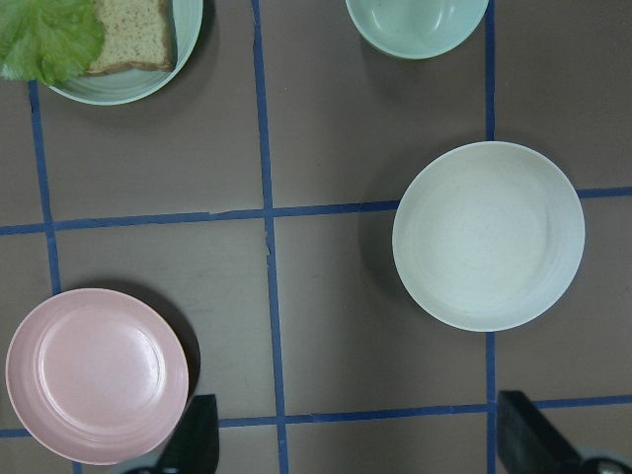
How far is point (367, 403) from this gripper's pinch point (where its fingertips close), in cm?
39.8

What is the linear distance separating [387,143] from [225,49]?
19.8 cm

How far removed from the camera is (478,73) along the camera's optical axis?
1.612 feet

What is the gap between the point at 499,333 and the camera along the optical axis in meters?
0.528

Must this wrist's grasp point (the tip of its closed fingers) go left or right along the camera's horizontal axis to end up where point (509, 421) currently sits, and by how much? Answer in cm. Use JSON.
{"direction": "right", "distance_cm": 4.5}

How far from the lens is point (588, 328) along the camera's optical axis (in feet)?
1.744

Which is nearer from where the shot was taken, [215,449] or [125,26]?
[215,449]

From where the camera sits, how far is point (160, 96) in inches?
19.11

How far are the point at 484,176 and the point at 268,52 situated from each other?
0.267 metres

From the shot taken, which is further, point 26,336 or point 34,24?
point 26,336

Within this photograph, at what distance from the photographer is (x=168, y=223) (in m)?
0.501

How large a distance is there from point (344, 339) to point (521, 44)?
0.376 m

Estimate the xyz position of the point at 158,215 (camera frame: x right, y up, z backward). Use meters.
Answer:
(-0.177, 0.022, -0.499)

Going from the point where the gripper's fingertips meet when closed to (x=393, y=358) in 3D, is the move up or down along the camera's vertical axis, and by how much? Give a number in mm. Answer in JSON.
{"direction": "down", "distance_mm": 83}

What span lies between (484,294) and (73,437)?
493mm

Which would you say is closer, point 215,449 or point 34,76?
point 215,449

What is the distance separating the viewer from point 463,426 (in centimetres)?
53.9

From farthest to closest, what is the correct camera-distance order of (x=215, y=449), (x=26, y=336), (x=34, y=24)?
(x=26, y=336) → (x=34, y=24) → (x=215, y=449)

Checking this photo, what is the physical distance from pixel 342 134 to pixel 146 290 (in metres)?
0.277

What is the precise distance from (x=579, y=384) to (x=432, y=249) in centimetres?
24.5

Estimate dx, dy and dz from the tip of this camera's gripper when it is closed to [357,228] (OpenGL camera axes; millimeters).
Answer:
(30, 67, -346)

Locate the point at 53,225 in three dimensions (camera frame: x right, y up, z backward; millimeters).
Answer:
(-291, 11, -497)

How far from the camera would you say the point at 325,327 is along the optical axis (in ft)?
1.705

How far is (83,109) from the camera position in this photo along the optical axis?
1.587 ft

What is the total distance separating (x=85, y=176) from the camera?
0.493 metres

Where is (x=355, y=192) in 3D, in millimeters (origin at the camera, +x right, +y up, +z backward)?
(39, 48, -501)

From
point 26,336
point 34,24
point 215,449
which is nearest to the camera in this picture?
point 215,449
